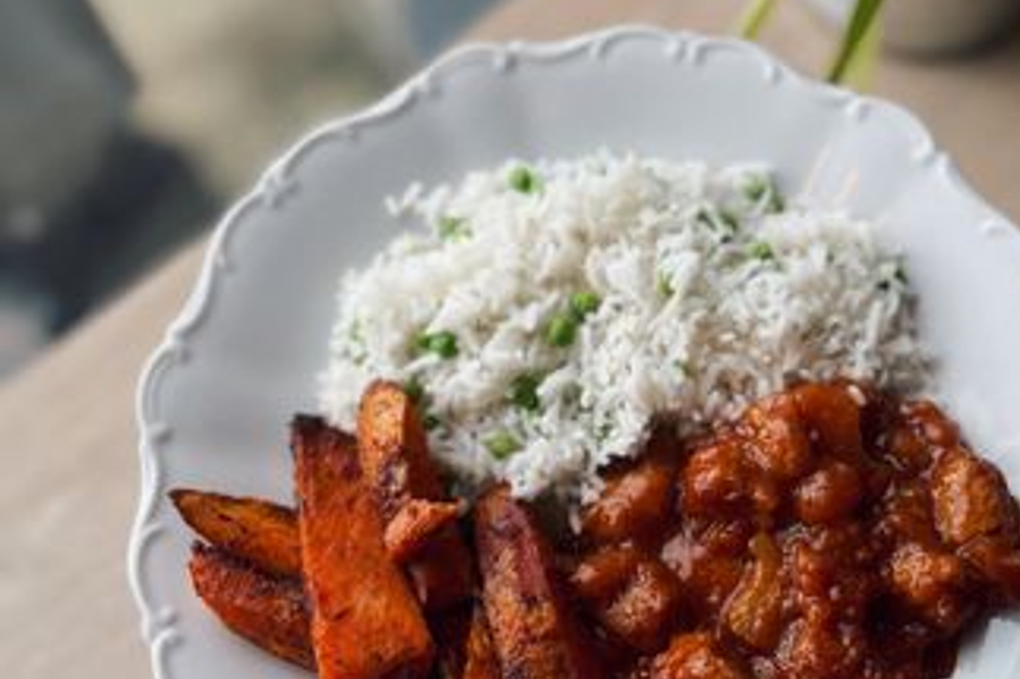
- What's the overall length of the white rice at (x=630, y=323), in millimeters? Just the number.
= 169
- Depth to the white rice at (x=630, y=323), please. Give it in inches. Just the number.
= 26.9
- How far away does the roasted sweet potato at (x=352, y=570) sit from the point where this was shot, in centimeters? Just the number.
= 64.2
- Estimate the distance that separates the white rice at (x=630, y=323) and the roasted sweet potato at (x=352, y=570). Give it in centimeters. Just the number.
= 11.2
